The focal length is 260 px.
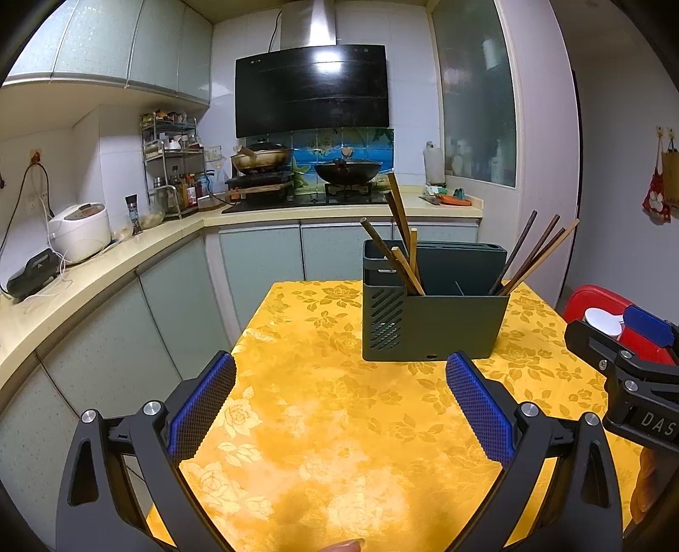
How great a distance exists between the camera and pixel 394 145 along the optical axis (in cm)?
136.3

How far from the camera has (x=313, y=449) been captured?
24.7 cm

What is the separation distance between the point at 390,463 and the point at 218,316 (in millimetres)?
1158

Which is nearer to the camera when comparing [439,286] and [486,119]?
[439,286]

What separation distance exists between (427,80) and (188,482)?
187.0 centimetres

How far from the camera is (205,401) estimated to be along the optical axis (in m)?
0.078

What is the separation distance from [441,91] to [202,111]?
58.59 inches

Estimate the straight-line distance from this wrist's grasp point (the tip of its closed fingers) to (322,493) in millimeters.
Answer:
188

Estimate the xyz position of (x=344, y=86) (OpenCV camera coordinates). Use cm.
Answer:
(2.9, -103.8, 111.1)

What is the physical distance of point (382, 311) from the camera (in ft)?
1.106

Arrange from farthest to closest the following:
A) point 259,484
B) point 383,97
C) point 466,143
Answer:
point 383,97 > point 466,143 > point 259,484

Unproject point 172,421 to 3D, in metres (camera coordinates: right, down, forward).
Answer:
(-0.052, 0.043, 0.061)

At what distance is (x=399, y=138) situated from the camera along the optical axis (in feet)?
4.399

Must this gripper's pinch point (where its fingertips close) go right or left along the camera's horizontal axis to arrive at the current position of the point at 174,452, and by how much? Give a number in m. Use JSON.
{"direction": "left", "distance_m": 0.047}

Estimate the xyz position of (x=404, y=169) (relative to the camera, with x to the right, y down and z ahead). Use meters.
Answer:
(0.389, -0.671, 1.423)

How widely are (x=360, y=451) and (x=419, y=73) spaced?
176.1cm

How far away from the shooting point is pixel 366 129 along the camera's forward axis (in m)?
1.326

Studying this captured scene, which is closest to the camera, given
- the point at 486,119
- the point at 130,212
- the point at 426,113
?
the point at 486,119

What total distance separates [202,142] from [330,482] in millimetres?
1800

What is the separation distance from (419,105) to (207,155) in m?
1.345

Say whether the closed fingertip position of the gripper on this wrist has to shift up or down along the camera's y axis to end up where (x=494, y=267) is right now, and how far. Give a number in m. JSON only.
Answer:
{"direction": "up", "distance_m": 0.056}

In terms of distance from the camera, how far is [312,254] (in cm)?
107.1

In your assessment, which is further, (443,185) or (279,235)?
(443,185)

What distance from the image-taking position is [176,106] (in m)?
1.006

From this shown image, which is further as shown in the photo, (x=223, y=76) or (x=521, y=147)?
(x=223, y=76)

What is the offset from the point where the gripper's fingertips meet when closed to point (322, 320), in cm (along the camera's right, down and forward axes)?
(-3.0, 3.8, 35.7)

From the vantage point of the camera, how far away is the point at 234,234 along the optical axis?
1039 millimetres
